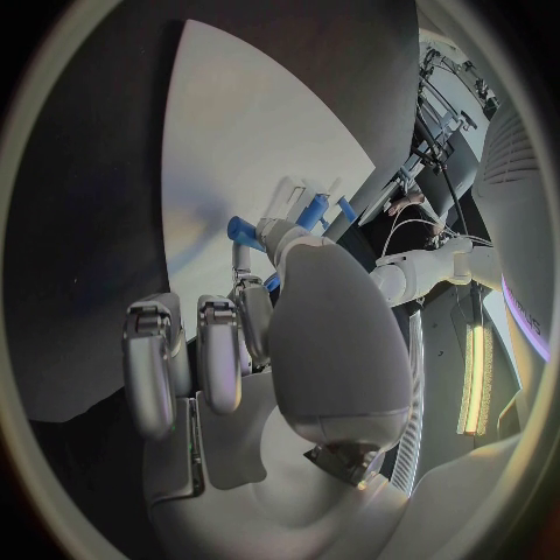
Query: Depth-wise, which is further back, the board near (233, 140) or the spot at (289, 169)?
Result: spot at (289, 169)
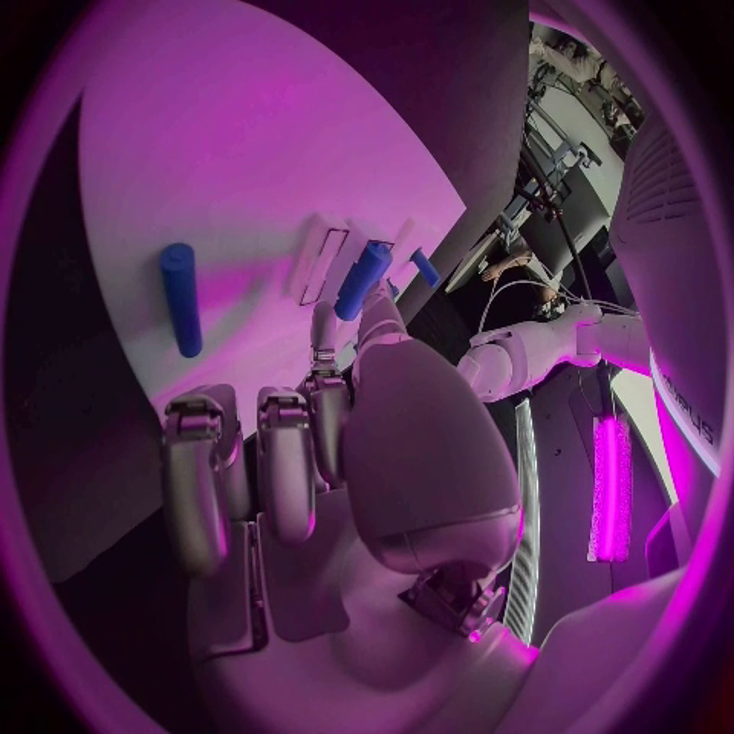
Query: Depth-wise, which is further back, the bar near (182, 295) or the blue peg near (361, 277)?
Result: blue peg
